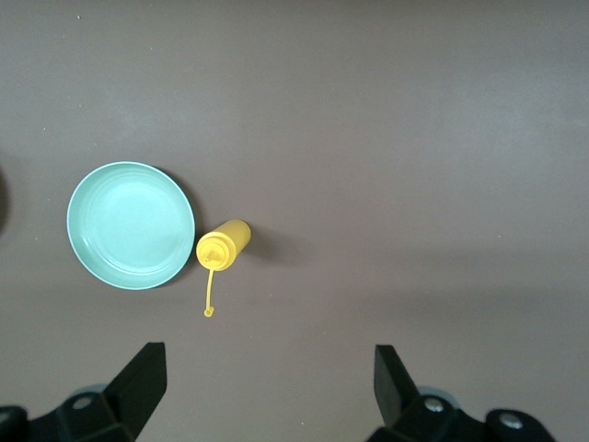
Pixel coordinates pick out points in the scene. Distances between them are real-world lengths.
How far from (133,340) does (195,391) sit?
0.137 meters

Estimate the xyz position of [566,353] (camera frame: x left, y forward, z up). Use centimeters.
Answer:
(-43.9, 57.4, -21.2)

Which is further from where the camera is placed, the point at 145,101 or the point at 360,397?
the point at 360,397

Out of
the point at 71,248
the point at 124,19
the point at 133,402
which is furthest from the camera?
the point at 71,248

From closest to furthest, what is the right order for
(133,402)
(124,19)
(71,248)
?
(133,402) < (124,19) < (71,248)

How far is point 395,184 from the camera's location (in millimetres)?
541

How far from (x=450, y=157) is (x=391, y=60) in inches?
6.62

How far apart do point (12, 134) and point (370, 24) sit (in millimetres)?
572

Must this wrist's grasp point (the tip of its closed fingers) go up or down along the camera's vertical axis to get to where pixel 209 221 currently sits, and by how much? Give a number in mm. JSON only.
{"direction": "up", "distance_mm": 62}

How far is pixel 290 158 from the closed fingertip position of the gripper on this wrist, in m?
0.407

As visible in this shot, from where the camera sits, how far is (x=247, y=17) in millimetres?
513

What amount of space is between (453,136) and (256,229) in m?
0.329

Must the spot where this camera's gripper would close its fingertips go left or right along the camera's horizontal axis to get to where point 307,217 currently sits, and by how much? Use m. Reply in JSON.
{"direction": "right", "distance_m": 0.028}

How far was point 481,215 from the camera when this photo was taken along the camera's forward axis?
545mm

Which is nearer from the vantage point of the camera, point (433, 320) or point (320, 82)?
point (320, 82)

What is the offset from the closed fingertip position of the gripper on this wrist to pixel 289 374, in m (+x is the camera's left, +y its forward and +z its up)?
(0.002, 0.433, -0.195)

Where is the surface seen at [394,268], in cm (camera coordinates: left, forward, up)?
(-15.4, 56.1, -7.2)

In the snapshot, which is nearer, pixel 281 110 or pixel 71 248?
pixel 281 110

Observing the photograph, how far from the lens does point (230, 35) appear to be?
0.517m

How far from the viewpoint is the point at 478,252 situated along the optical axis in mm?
554

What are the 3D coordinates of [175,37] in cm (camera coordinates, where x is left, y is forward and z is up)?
(17.9, 52.1, 27.3)

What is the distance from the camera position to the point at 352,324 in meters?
0.578

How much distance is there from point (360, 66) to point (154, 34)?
0.307 m

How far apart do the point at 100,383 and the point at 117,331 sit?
10.3 cm

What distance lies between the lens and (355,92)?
523mm

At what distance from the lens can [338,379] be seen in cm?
59.5

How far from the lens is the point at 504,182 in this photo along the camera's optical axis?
53.7cm
